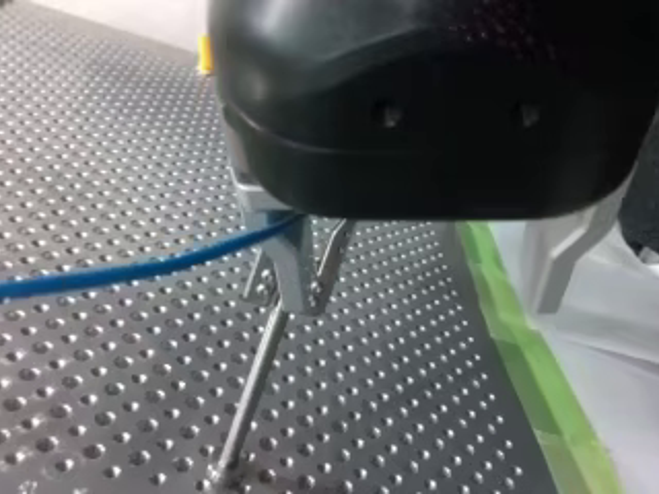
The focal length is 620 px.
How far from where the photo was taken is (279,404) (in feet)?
1.144

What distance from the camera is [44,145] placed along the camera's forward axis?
1.670 feet

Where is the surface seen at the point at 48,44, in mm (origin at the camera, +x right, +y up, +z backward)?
(-294, 212, -689)

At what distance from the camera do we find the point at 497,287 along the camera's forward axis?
1.791 ft

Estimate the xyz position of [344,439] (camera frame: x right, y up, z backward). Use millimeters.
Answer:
(8, -106, -341)

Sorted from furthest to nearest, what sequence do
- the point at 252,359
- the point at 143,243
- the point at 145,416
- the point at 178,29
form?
1. the point at 178,29
2. the point at 143,243
3. the point at 252,359
4. the point at 145,416

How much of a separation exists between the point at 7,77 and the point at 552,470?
558mm

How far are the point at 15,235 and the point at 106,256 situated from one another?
2.10 inches

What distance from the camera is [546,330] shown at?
510 millimetres

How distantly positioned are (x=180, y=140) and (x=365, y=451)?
0.365 m

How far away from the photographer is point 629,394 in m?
0.468

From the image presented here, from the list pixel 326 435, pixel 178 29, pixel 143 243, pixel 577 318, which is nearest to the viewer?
pixel 326 435

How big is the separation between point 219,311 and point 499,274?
281mm

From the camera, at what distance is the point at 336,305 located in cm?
44.6

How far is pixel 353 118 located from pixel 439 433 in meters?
0.321

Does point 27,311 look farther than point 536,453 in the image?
No

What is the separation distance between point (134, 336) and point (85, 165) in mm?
196

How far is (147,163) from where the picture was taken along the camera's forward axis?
538 millimetres

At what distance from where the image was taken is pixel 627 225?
847 mm

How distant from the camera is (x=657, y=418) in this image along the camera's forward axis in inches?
17.78

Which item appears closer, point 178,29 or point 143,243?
point 143,243

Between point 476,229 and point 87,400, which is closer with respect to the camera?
point 87,400

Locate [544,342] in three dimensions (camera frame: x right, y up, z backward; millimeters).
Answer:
(173, -77, -492)
